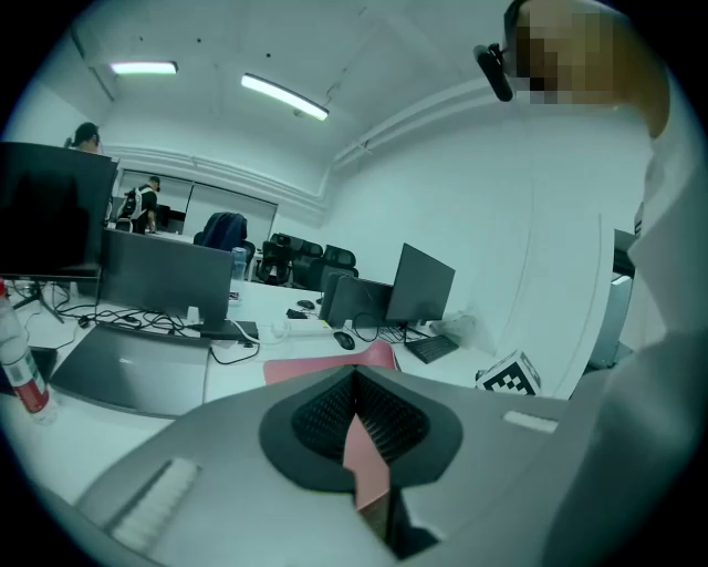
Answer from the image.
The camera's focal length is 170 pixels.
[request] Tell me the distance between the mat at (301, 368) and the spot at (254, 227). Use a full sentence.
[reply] A string stretched from the mat at (301, 368) to the spot at (254, 227) would measure 3.50 m.
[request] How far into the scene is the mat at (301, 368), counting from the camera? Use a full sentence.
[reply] Measured from the camera, the mat at (301, 368) is 0.44 m away.
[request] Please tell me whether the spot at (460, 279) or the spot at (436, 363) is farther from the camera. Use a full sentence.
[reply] Of the spot at (460, 279) and the spot at (436, 363), the more distant from the viewpoint is the spot at (460, 279).
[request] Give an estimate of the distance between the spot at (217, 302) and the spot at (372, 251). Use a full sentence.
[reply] Taking depth into account, the spot at (217, 302) and the spot at (372, 251) are 1.86 m apart.
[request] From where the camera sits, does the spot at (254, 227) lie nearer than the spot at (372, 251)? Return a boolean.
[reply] False
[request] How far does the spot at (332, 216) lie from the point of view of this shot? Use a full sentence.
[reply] The range from the camera to the spot at (332, 216) is 3.24 m.
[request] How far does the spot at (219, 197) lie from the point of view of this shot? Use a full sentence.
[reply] The range from the camera to the spot at (219, 197) is 2.53 m.
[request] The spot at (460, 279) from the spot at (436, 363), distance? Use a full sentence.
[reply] Taking depth into account, the spot at (460, 279) and the spot at (436, 363) are 0.83 m apart.
